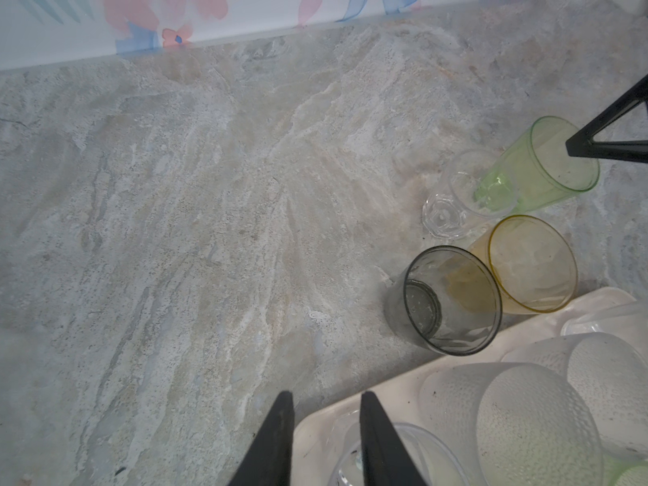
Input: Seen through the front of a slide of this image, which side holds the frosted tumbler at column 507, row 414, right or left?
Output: right
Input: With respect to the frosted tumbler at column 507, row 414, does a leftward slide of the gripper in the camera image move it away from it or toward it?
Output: away from it
